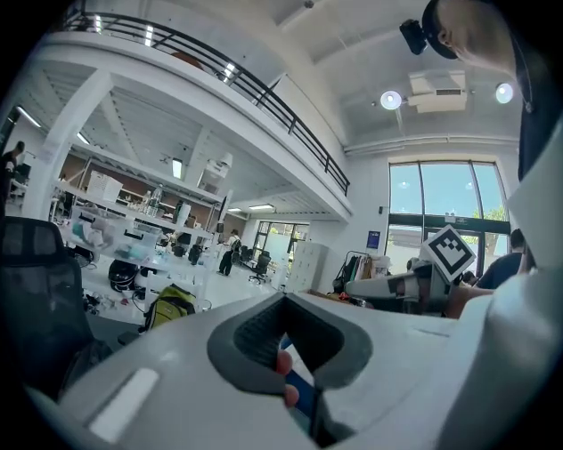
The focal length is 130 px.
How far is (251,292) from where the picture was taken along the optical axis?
337.4cm

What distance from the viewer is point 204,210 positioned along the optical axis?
530.5cm

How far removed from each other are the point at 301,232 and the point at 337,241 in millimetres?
1516

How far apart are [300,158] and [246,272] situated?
4.654m

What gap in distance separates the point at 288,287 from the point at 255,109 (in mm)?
4104

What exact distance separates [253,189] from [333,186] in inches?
82.26

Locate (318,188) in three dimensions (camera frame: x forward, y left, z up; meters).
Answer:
(2.394, -0.680, 0.666)

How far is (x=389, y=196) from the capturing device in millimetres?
2951

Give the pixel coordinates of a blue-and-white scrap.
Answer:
(300,389)

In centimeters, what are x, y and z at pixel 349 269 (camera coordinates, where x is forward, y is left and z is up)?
(273.4, -151.4, -98.1)

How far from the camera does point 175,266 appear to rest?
1098 millimetres

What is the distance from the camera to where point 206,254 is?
131.4 cm

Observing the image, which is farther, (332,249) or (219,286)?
(332,249)

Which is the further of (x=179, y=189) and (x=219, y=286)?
(x=219, y=286)

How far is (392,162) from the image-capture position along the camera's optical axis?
10.181 ft

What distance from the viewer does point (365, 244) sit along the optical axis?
3027mm

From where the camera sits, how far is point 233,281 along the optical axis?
3775 mm

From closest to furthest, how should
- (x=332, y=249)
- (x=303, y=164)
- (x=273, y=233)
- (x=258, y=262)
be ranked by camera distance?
1. (x=303, y=164)
2. (x=332, y=249)
3. (x=258, y=262)
4. (x=273, y=233)
